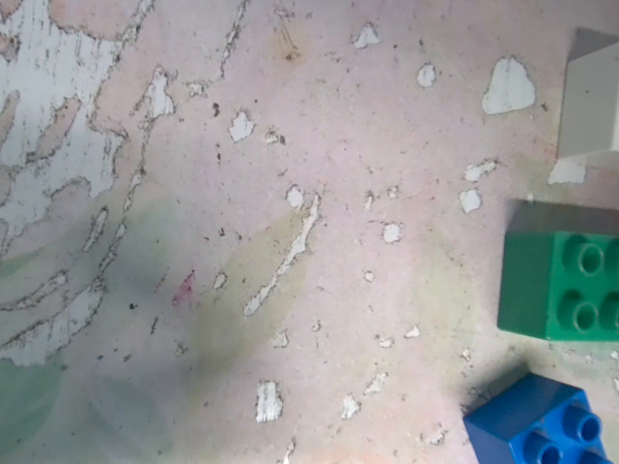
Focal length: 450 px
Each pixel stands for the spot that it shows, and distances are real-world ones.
[INFO] point-to-point distance the point at column 510, row 325–the point at column 73, row 272: 5.5 inches.
[INFO] the loose blue brick at column 540, row 448 range from camera: 5.7 inches.
[INFO] the point at column 73, row 272-the point at column 516, row 405 closer to camera: The point at column 73, row 272.
[INFO] the point at column 400, row 341 distance from lens: 6.0 inches.
